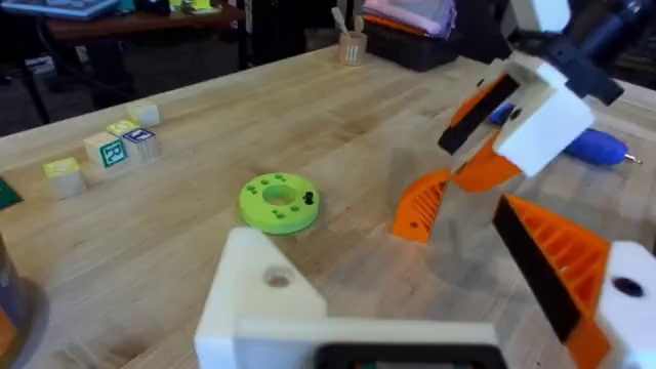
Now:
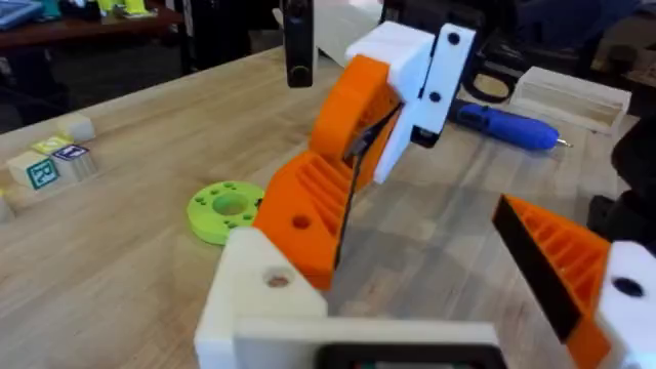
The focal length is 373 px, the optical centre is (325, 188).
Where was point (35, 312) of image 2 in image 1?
[100, 277]
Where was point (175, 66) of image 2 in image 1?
[233, 61]
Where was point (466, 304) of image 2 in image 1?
[511, 317]
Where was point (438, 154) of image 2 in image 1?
hidden
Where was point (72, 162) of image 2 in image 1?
[138, 144]
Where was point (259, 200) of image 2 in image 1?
[308, 193]
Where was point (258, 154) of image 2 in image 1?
[309, 148]
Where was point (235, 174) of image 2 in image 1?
[285, 167]
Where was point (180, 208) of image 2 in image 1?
[233, 195]
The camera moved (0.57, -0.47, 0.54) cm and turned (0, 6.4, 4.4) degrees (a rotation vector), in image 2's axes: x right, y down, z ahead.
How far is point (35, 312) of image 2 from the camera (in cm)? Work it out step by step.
In image 1: (100, 277)
Lens distortion: small
Corrected for the turn = (100, 277) rotated by (0, -6.4, -4.4) degrees = (47, 304)
Parallax in x = 47 − 35 = 12 px
Pixels from centre = 47 − 325 = -278 px
Depth = (focal length × move right − pixels from centre × move ahead) / parallax = (373 × 0.57 − (-278) × 0.54) / 12 = (212.61 − (-150.12)) / 12 = 362.73 / 12 = 30.2 cm
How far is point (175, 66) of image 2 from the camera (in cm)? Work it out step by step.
In image 1: (233, 61)
Lens distortion: small
Corrected for the turn = (233, 61) rotated by (0, -6.4, -4.4) degrees = (177, 66)
Parallax in x = 177 − 175 = 2 px, too small to triangulate
Depth ≈ 268.7 cm
